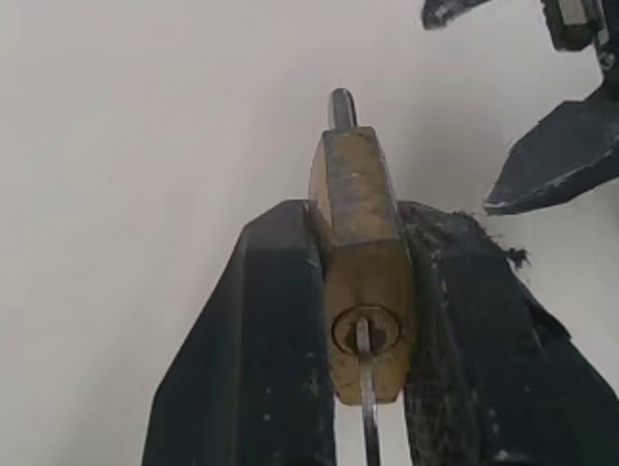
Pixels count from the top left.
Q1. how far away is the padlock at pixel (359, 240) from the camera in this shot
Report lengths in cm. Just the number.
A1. 8.7

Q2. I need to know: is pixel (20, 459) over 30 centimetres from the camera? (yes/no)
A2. No

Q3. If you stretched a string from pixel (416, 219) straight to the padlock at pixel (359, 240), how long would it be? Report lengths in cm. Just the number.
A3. 1.0

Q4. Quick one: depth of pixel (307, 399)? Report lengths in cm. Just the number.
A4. 6.5

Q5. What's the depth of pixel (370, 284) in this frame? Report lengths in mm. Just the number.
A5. 87

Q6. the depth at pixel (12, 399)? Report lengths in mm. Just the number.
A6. 223

